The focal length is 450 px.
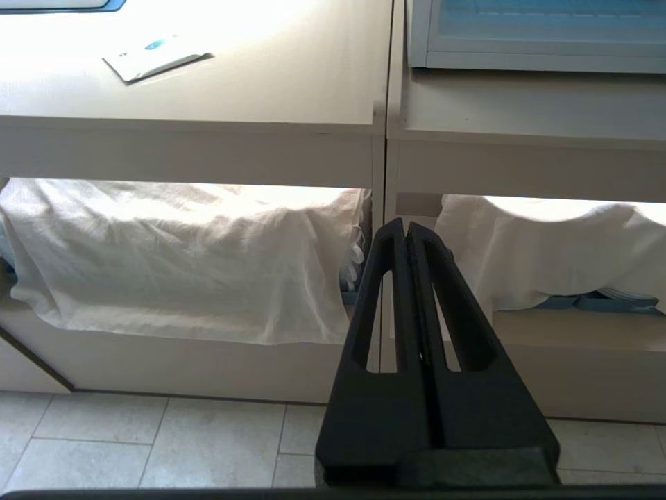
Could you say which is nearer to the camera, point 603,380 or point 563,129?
point 563,129

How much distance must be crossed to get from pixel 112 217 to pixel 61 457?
72.0 cm

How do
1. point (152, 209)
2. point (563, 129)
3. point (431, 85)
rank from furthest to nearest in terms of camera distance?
point (152, 209) > point (431, 85) > point (563, 129)

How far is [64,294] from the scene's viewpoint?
38.90 inches

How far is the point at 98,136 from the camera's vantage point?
1.881 feet

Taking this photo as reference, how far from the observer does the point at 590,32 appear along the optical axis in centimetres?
53.3

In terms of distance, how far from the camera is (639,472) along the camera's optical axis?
1.06 m

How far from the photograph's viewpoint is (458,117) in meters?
0.52

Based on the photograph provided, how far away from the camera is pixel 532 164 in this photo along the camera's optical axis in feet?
1.73

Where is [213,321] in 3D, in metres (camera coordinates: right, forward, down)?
(-0.244, 0.945, 0.148)

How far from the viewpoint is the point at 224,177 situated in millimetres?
604

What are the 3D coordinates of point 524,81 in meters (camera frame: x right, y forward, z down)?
(0.242, 0.557, -0.213)

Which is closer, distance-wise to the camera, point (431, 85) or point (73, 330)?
point (431, 85)

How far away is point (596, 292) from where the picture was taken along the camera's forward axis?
0.90 metres

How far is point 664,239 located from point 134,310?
101.8cm

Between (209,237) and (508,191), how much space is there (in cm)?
56.0

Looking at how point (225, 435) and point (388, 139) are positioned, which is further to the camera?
point (225, 435)

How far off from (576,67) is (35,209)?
98.7 centimetres

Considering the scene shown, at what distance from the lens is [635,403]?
3.375ft

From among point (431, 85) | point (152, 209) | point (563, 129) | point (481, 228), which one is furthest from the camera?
point (152, 209)

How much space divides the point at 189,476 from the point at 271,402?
0.26m

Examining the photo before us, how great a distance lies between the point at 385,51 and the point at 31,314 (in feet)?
3.00

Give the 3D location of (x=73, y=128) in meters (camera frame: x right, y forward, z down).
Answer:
(-0.312, 0.569, -0.146)
